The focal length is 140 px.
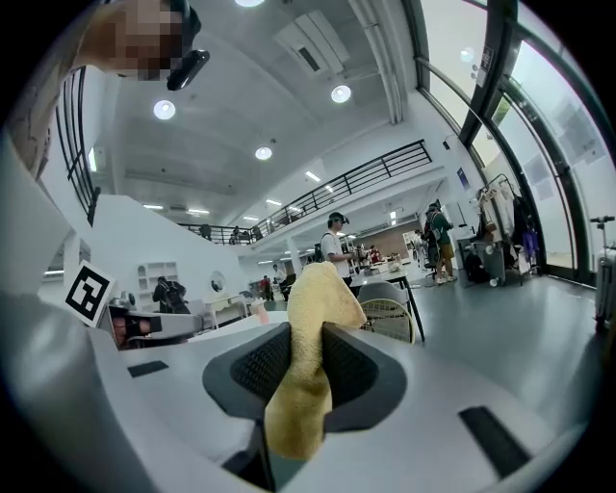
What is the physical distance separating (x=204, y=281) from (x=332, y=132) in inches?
252.40

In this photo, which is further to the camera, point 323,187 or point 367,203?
point 323,187

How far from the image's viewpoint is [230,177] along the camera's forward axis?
5421 mm

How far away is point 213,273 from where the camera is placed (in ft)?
11.963

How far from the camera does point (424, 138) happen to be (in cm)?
289.2

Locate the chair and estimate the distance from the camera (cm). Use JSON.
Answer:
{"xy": [386, 312], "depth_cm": 122.8}

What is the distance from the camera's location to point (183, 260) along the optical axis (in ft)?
9.516

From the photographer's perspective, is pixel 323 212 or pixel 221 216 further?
pixel 221 216

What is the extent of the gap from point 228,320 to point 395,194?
229.24 inches

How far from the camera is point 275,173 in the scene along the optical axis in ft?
19.358

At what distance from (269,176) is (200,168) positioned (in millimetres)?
2897

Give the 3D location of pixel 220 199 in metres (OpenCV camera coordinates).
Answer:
(-4.487, -2.540, 6.478)

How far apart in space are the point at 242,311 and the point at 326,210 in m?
4.059

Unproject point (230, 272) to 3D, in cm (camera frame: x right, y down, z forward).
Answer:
(-250.2, 74.6, 424.4)

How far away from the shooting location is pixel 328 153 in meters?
4.925

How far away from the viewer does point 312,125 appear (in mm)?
4167

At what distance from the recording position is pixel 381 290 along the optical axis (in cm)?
109.8

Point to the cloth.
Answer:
[310, 332]

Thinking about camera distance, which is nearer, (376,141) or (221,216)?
(376,141)
